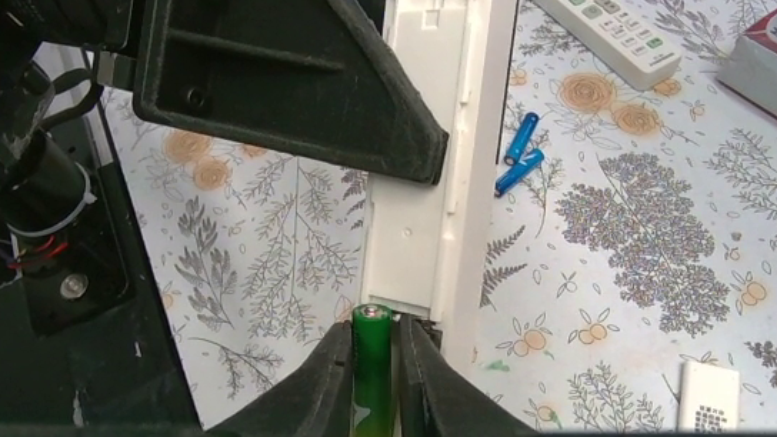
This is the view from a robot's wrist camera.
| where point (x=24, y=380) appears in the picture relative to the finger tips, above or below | below |
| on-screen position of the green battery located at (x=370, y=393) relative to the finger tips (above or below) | below |
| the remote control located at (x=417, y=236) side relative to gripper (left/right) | right |
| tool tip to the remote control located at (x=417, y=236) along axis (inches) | 0.6 |
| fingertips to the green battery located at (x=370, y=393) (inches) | 0.6 |
